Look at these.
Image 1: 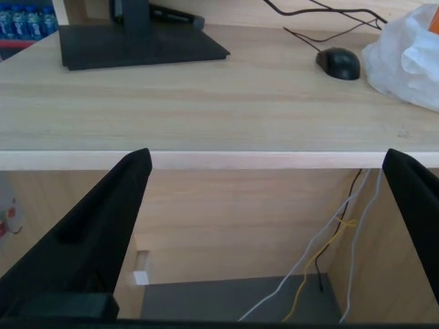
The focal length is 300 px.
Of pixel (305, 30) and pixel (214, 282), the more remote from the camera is pixel (214, 282).
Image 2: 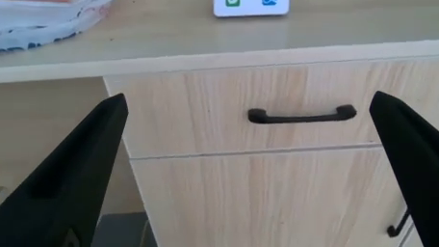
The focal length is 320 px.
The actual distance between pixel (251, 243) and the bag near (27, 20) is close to 51 cm.
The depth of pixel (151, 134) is 42 cm.
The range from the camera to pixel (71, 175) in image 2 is 8 cm.
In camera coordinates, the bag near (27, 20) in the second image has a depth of 37 cm.
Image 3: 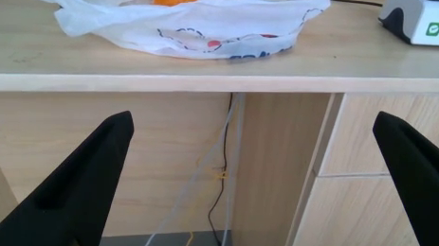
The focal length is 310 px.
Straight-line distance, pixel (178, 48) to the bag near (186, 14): 4 cm.
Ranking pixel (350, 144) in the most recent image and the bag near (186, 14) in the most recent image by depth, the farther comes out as pixel (350, 144) in the most recent image.
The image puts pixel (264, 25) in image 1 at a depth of 63 cm.
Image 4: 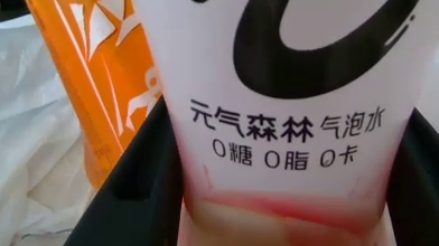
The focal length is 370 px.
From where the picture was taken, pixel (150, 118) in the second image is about 40 cm away.
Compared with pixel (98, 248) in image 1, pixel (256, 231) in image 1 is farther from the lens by 94 cm.
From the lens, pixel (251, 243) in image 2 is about 61 cm away.
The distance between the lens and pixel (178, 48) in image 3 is 33 cm.
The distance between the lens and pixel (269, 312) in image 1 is 108 cm.
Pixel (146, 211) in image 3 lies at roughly 114 cm from the camera.
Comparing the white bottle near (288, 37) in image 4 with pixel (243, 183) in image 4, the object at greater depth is pixel (243, 183) in image 4.
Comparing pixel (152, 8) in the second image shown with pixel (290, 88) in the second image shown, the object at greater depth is pixel (152, 8) in the second image shown.
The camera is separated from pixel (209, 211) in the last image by 9 cm.
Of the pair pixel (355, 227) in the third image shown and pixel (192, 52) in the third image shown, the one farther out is pixel (355, 227) in the third image shown.
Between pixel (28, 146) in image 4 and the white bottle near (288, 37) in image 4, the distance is 19 cm.
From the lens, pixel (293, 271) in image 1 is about 115 cm away.
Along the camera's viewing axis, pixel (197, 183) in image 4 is 9 cm out.
